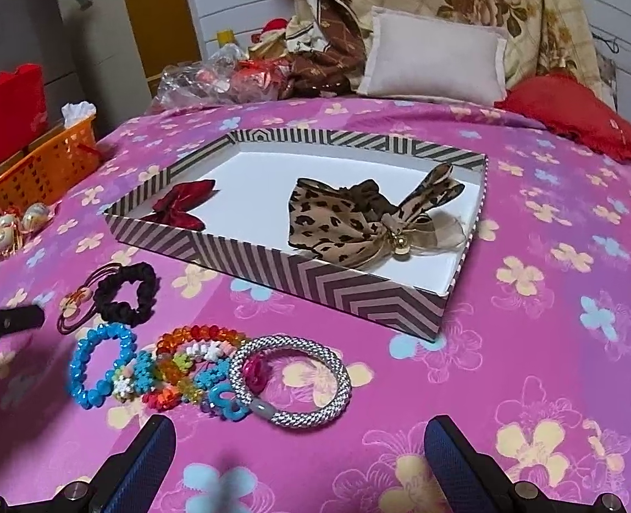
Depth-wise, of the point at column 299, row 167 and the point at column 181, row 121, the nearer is the point at column 299, row 167.
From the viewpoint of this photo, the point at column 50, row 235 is 15.5 inches away.
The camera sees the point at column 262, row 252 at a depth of 8.2 inches.
